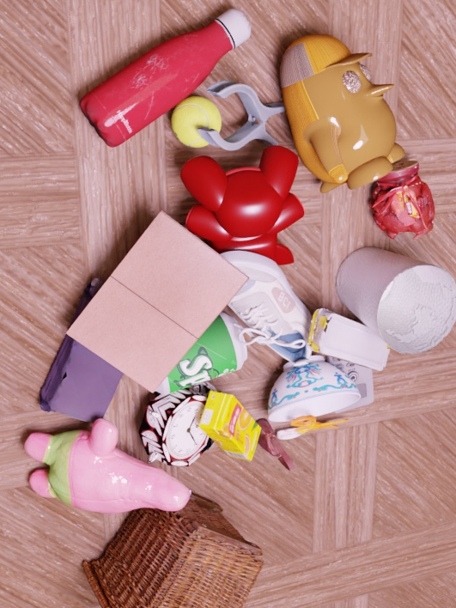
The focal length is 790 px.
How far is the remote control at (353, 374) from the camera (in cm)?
126.9
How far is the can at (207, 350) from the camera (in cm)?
112.2
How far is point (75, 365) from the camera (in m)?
1.058
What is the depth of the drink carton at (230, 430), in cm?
116.6
